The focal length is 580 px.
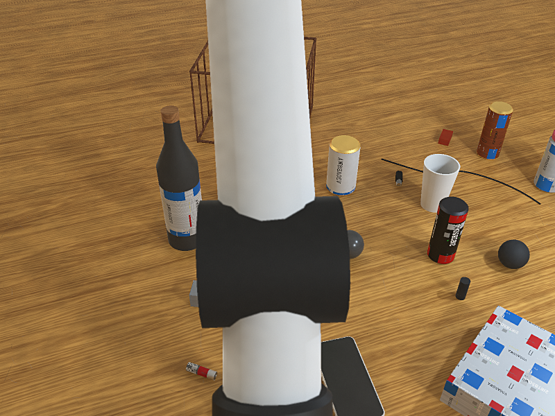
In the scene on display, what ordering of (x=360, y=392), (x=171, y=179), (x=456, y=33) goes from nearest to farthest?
(x=360, y=392) < (x=171, y=179) < (x=456, y=33)

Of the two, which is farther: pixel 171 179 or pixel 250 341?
pixel 171 179

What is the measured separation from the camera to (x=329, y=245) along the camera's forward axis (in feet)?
0.938

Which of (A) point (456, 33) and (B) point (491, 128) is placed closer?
(B) point (491, 128)

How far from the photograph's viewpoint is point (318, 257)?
28.4 centimetres

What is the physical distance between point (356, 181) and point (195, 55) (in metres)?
0.788

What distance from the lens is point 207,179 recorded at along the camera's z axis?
1325 millimetres

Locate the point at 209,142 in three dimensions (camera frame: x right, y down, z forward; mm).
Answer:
(-167, -162, 1427)

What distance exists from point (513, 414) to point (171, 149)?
26.91 inches

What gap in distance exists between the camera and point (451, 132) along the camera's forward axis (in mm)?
1446

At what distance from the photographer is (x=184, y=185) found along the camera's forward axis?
3.427 ft

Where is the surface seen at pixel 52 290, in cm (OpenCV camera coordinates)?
(-41.8, 15.3, 107.0)

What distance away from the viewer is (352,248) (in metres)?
1.097

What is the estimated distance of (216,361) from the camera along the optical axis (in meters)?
0.955

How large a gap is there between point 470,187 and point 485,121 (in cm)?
16.6

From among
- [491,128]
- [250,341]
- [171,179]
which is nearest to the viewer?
[250,341]

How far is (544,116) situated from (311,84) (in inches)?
24.92

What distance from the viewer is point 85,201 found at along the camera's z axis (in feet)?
4.145

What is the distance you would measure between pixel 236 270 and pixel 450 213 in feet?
2.713

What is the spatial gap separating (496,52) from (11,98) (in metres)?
1.458

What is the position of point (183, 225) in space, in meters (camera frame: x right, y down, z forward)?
(-0.180, 0.034, 1.105)

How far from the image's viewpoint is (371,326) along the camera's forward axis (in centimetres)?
101.0

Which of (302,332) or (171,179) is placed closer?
(302,332)
